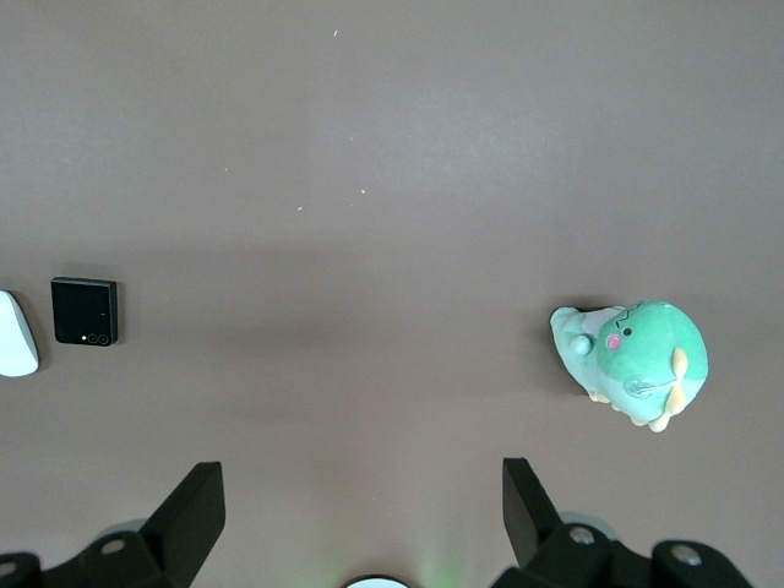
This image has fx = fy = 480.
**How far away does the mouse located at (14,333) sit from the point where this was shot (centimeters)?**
59.5 cm.

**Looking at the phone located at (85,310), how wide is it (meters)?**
0.079 m.

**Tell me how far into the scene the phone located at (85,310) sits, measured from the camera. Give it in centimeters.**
58.9 cm.

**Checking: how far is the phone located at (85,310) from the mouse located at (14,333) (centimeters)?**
10.0 cm.

